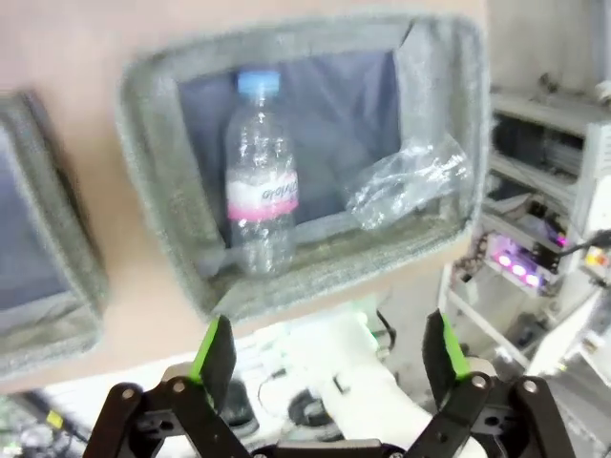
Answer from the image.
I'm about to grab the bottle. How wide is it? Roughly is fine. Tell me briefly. Just about 6 cm.
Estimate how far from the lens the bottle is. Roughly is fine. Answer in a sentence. It's about 26 cm away.
